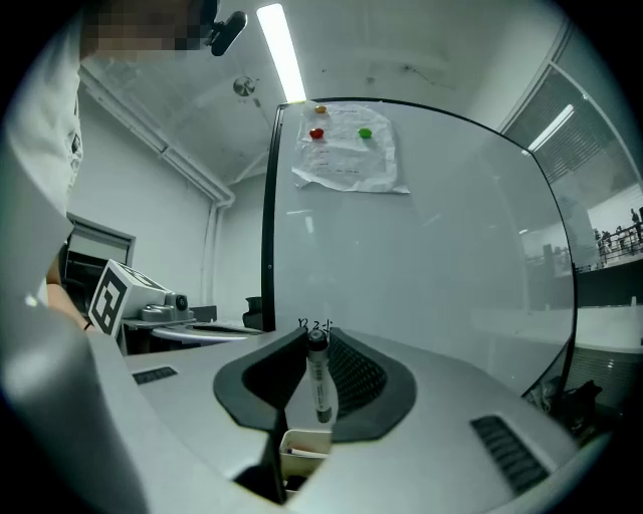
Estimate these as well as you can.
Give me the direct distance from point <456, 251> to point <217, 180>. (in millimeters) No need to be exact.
2795 millimeters.

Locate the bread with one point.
I can't find the bread in this picture.

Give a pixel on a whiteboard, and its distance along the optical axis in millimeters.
<421, 261>, 212 millimeters

